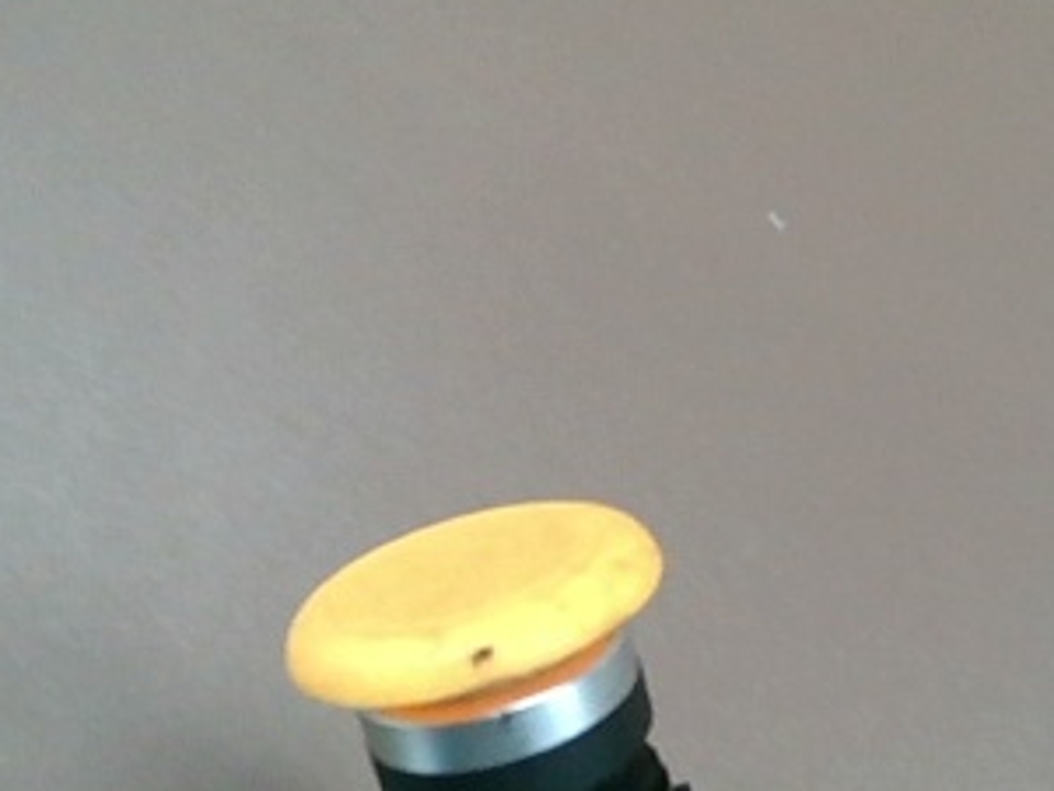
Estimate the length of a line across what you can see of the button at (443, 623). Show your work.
True size ≈ 3.6 cm
Edges: (298, 687), (648, 533)
Apparent size = √((648 - 298)² + (687 - 533)²) = 382 px
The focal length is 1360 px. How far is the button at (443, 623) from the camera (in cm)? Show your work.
Depth = focal length · true size / apparent size = 1360 · 3.6 / 382 = 12.8 cm
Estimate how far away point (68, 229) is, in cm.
34.4
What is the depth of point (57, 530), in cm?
31.0
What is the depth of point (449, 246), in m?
0.344
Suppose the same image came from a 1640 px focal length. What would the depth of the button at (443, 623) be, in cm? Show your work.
Depth = focal length · true size / apparent size = 1640 · 3.6 / 382 = 15.5 cm
